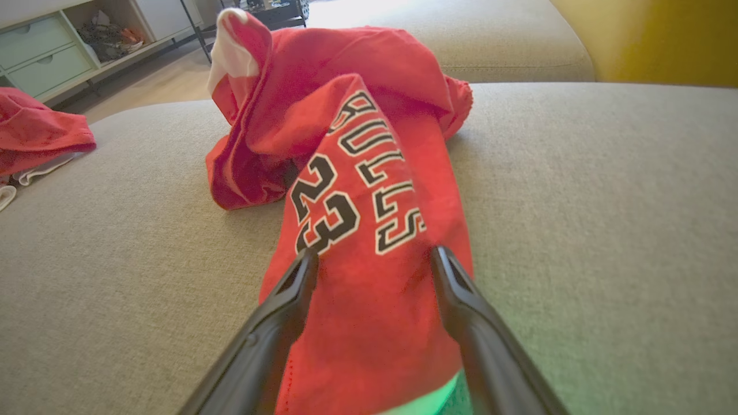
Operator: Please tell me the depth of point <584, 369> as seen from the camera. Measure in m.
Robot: 0.10
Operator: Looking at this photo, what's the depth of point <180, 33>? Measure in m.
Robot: 2.03
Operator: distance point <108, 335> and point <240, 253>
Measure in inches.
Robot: 3
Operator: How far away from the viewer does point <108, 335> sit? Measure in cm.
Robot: 14
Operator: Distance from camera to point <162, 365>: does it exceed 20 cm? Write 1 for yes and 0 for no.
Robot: 0
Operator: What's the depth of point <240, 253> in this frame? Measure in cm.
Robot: 16
